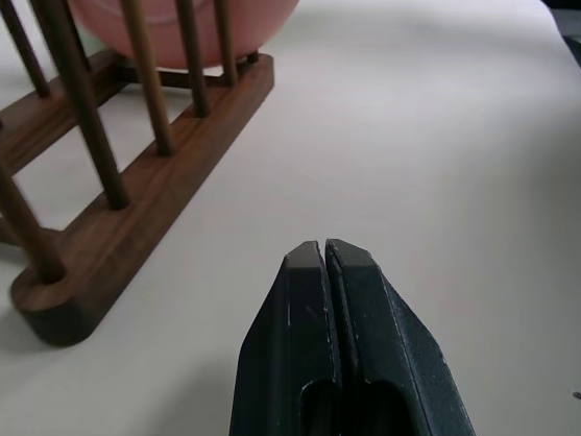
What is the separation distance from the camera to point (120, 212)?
15.5 cm

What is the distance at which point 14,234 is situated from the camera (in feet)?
0.392

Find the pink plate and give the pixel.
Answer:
(199, 3)

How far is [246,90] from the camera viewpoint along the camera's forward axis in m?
0.234

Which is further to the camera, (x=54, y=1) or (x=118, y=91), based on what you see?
(x=118, y=91)

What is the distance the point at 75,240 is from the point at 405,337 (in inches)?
4.89

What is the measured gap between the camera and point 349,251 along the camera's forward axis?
88 mm

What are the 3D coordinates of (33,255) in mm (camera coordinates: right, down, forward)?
(-79, 11, 123)

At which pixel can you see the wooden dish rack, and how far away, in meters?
(128, 211), 0.155 meters

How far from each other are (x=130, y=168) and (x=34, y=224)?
62 mm

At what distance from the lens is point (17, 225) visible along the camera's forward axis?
11.8cm

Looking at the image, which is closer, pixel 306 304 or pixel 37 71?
pixel 306 304

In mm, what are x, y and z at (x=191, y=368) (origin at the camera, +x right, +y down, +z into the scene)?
(-31, 48, 129)

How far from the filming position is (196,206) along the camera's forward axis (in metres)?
0.188

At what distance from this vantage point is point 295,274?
3.13 inches

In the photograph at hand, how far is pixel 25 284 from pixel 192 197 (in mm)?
80

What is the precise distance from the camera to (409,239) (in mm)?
171

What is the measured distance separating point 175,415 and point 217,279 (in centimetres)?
5.2

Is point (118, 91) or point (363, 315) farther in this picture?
point (118, 91)
